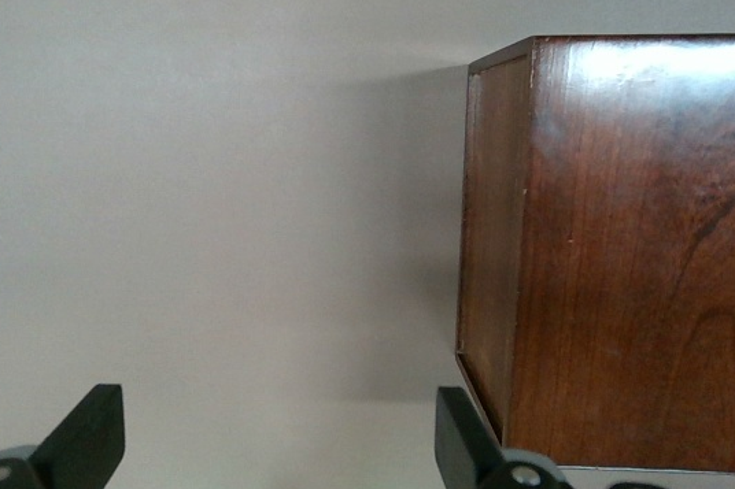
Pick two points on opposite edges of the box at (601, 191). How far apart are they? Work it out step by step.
Actual span ≈ 33.7 cm
Edges: (601, 36), (601, 465)
Apparent span = 465 - 36 = 429 px
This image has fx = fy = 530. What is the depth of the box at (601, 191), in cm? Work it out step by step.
Depth = focal length * actual span / apparent span = 530 * 33.7 / 429 = 41.6 cm
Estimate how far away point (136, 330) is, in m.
0.663
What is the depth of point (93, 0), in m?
0.596
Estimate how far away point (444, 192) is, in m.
0.609
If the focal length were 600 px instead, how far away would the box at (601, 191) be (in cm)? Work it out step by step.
Depth = focal length * actual span / apparent span = 600 * 33.7 / 429 = 47.1 cm
